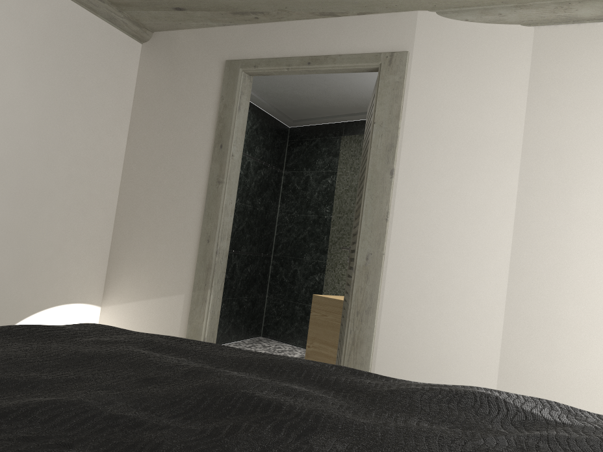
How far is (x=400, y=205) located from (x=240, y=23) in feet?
6.33

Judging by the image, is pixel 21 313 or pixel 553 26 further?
pixel 21 313

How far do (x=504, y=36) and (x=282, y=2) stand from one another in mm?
1492

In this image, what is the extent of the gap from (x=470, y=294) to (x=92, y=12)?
337cm

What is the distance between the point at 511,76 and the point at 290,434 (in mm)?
2916

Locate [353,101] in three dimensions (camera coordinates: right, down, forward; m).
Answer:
(0.56, -1.34, 6.09)

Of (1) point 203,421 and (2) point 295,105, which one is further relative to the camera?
(2) point 295,105

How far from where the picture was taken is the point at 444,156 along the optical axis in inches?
136

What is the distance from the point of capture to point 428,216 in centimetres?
345

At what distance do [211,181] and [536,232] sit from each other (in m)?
2.36

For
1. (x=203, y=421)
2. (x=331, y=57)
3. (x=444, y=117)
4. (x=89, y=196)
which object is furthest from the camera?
(x=89, y=196)

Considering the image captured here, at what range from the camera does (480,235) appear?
10.9 feet

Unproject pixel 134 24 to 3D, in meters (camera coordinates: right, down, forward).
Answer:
(-1.29, -1.58, 4.65)

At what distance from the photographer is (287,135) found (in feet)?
25.2

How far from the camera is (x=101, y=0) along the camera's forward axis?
14.1ft

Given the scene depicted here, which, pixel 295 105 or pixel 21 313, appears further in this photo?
pixel 295 105

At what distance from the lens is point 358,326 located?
3.57m

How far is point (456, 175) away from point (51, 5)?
9.61 feet

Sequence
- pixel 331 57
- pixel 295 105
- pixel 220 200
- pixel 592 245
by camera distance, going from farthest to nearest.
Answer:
1. pixel 295 105
2. pixel 220 200
3. pixel 331 57
4. pixel 592 245

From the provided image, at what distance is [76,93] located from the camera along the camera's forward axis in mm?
4341

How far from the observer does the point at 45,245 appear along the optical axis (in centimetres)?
424

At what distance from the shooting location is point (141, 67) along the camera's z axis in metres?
4.88

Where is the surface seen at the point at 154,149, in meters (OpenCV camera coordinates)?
(-1.14, -0.61, 4.69)
